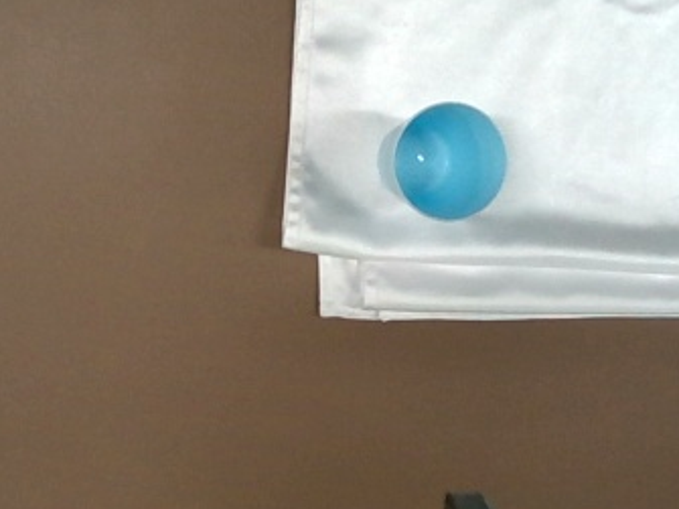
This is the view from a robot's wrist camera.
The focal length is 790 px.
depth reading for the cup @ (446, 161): 51.8 cm.
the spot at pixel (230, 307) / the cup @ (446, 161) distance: 19.5 cm.
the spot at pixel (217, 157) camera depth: 57.1 cm.
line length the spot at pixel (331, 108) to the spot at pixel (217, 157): 9.0 cm.
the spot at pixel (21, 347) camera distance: 57.2 cm.
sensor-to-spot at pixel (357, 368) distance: 60.7 cm.
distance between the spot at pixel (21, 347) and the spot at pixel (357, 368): 25.5 cm.
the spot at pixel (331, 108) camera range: 57.4 cm.
